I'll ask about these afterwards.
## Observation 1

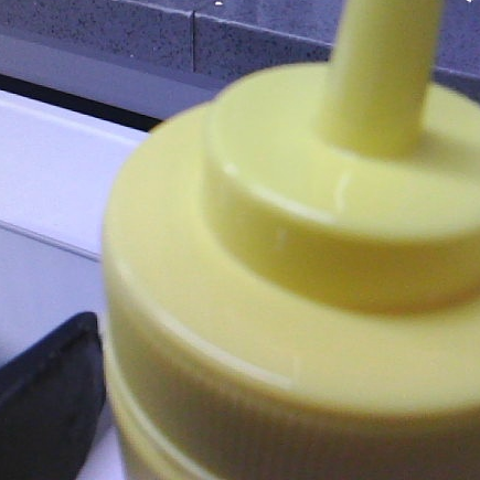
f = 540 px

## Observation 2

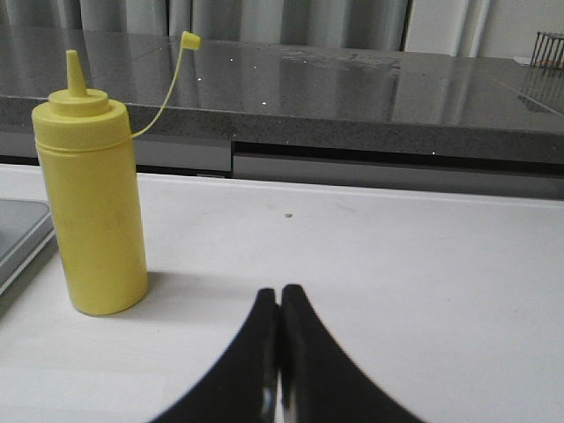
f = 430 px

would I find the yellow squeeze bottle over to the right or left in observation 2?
left
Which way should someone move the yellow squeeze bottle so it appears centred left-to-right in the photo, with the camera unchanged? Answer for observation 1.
left
